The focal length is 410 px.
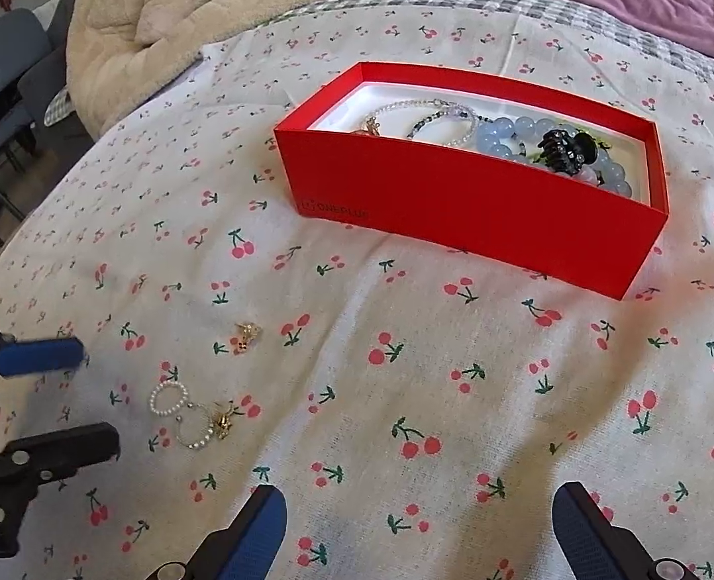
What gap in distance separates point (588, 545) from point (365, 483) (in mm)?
82

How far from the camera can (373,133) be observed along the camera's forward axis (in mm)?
196

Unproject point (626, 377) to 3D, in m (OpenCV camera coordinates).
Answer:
(0.101, 0.029, 0.127)

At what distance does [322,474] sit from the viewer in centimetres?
13.6

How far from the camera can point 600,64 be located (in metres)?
0.279

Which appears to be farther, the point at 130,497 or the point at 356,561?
the point at 130,497

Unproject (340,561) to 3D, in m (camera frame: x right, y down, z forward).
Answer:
(-0.009, 0.089, 0.114)

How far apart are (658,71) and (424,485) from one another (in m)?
0.398

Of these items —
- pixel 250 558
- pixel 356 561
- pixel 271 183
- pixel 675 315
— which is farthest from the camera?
pixel 271 183

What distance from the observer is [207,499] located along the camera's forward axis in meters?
0.135

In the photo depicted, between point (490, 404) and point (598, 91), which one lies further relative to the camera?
point (598, 91)

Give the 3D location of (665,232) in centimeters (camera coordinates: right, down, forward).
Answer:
(16.9, -4.3, 18.1)

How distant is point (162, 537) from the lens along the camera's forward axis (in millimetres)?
127

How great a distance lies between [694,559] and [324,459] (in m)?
0.145

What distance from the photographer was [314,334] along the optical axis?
6.80 inches

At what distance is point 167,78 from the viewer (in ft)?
1.633

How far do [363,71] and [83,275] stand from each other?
0.733 ft

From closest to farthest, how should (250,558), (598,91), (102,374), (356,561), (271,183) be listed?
(250,558) → (356,561) → (102,374) → (271,183) → (598,91)

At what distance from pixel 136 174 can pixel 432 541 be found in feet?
1.176

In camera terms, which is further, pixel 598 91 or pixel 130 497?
pixel 598 91

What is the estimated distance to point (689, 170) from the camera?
197 mm

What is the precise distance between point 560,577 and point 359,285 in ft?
0.468

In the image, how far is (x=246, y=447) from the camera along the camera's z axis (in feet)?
0.483
